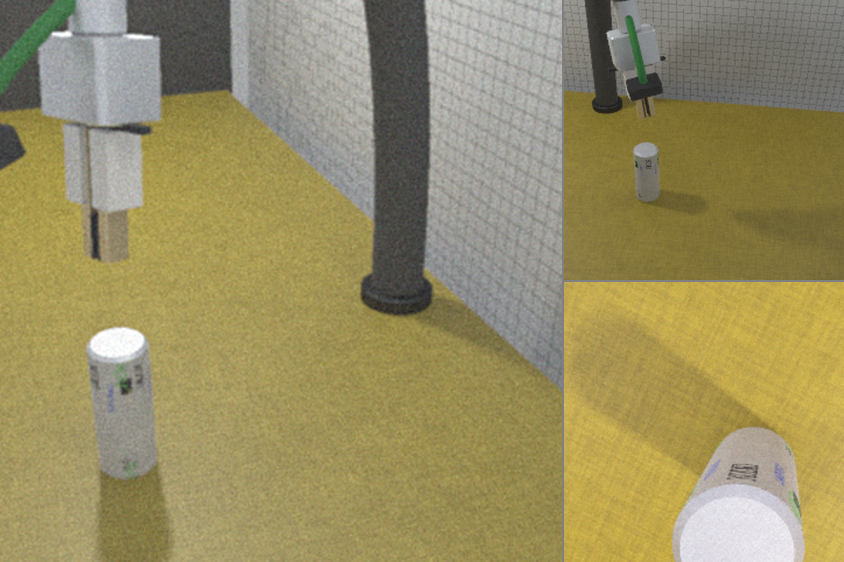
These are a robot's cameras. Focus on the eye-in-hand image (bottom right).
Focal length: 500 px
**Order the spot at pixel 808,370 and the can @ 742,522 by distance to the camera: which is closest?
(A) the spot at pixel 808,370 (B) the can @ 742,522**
B

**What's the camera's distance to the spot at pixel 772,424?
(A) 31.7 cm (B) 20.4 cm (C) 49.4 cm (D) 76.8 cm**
A

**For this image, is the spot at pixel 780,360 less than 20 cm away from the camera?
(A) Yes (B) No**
B

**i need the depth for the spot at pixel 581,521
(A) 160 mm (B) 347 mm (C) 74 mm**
B

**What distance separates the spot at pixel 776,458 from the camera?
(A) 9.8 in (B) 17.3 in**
A

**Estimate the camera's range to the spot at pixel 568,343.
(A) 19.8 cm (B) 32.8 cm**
B

